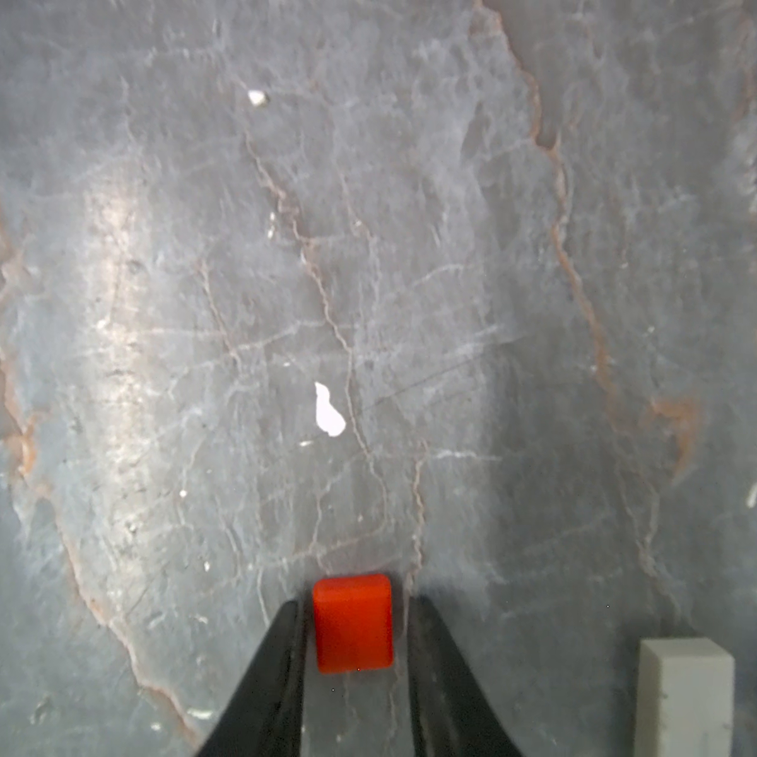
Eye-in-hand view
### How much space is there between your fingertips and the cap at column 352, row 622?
0.3 centimeters.

